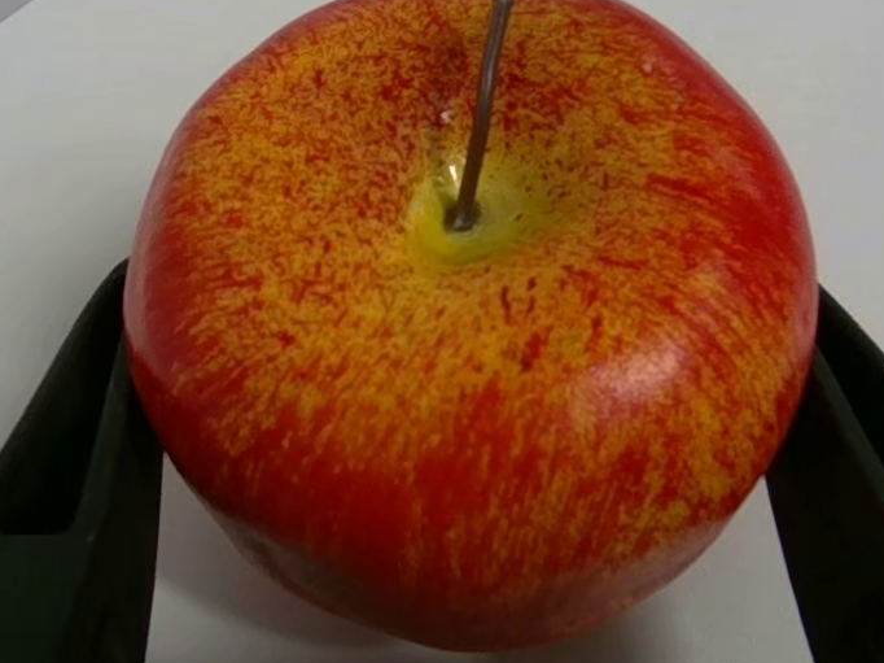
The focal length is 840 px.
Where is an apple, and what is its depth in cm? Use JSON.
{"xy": [469, 310], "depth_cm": 7.4}
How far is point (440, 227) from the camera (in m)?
0.08
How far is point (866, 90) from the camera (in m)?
0.19
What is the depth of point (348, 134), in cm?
8.4
